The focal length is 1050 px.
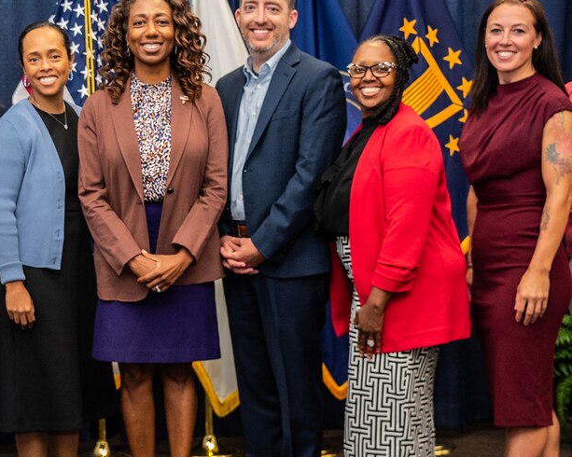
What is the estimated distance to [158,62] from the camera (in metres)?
3.30

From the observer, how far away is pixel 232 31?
4.60 m

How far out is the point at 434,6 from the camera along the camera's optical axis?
15.4ft

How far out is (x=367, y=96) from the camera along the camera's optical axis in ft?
10.0

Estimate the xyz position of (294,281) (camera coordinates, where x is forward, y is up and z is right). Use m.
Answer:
(3.25, -0.16, 0.03)

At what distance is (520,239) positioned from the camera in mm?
3049

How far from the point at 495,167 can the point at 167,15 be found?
1106 mm

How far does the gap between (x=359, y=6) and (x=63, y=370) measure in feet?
8.06

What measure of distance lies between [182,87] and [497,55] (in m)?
0.97

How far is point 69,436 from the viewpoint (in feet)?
11.2

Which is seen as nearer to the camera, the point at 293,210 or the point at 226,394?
the point at 293,210

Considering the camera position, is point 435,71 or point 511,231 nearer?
point 511,231

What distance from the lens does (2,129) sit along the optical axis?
327 cm

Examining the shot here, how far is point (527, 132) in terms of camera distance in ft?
9.86

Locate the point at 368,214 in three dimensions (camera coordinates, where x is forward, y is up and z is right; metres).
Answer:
(3.01, 0.04, 0.23)

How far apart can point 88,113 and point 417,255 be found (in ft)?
3.74

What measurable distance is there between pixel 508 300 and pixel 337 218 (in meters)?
0.54

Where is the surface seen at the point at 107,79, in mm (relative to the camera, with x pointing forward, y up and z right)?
(3338, 476, -570)

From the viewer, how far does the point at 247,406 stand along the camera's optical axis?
341 cm

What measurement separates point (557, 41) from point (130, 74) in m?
2.45

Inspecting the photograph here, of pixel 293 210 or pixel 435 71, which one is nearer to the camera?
pixel 293 210
